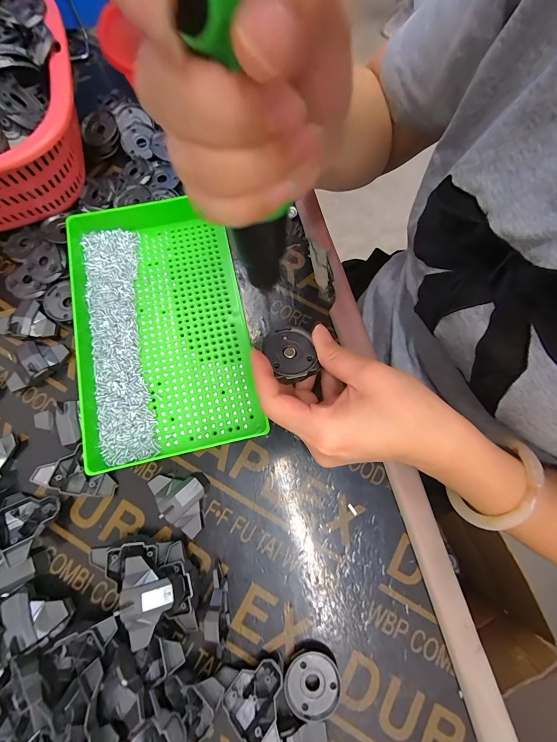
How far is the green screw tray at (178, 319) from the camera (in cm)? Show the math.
Opposite edges: (126, 206), (180, 454)
Real span ≈ 24.2 cm
Apparent span = √((180 - 126)² + (454 - 206)²) = 254 px
Focal length ≈ 300 px
Depth = focal length × real span / apparent span = 300 × 24.2 / 254 = 28.6 cm
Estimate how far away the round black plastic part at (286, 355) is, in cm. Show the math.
Opposite edges: (279, 329), (298, 382)
Real span ≈ 4.3 cm
Apparent span = √((298 - 279)² + (382 - 329)²) = 56 px
Depth = focal length × real span / apparent span = 300 × 4.3 / 56 = 23.0 cm
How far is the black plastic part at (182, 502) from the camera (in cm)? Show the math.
Opposite edges: (192, 474), (192, 540)
Real span ≈ 5.7 cm
Apparent span = 540 - 474 = 66 px
Depth = focal length × real span / apparent span = 300 × 5.7 / 66 = 25.9 cm
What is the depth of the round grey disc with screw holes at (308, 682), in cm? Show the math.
Opposite edges: (312, 650), (311, 721)
Real span ≈ 5.5 cm
Apparent span = √((312 - 311)² + (721 - 650)²) = 71 px
Depth = focal length × real span / apparent span = 300 × 5.5 / 71 = 23.2 cm
